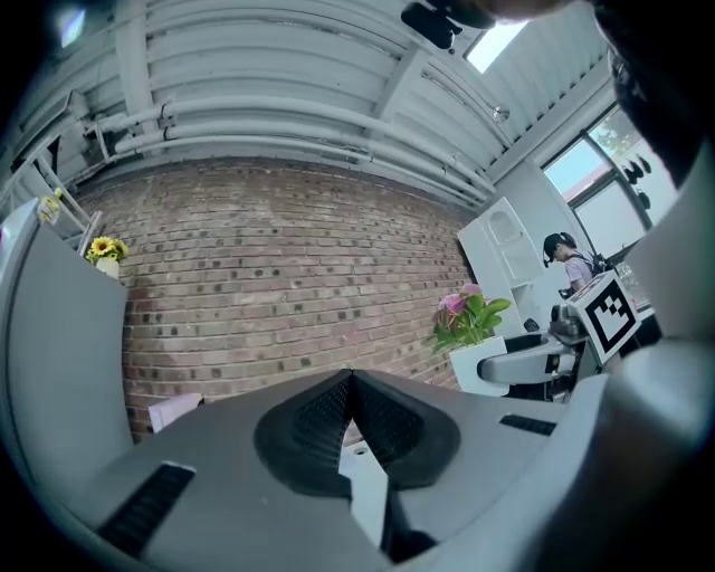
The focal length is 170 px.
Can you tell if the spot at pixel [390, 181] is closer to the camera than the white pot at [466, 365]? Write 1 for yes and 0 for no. 0
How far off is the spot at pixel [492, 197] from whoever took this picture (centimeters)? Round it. Depth: 198 cm.
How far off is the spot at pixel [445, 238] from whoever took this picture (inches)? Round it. It's 58 in away.
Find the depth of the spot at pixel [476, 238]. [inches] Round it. The depth is 51 in.
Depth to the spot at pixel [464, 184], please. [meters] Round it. Looks like 1.68 m.
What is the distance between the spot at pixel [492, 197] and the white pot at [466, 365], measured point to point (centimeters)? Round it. My estimate is 303 cm.
